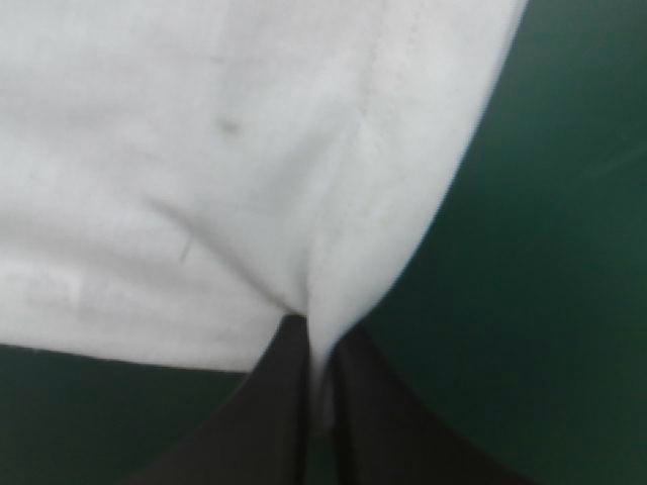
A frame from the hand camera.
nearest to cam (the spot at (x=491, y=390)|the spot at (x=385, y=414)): The spot at (x=385, y=414).
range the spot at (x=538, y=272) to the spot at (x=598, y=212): 1.7 cm.
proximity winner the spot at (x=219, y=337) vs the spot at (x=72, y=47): The spot at (x=72, y=47).
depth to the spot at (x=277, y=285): 11.7 cm.
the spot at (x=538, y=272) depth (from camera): 10.9 cm.
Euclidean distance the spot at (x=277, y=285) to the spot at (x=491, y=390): 5.8 cm.
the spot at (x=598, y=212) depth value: 10.2 cm.
